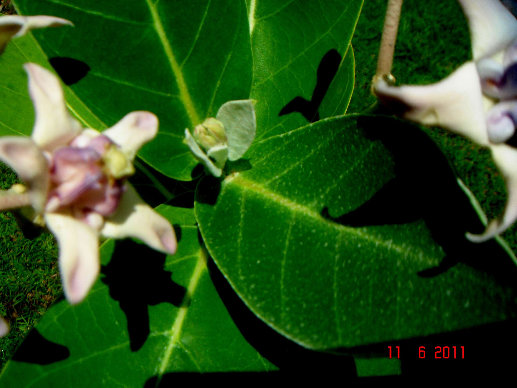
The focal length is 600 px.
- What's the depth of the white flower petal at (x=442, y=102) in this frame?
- around 105 mm
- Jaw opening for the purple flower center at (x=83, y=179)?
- around 12 mm
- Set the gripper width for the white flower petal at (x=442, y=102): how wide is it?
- around 11 mm
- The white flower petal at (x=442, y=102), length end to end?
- around 19 mm
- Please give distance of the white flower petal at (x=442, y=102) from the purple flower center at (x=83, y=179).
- around 64 mm
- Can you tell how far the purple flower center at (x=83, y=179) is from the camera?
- around 100 mm
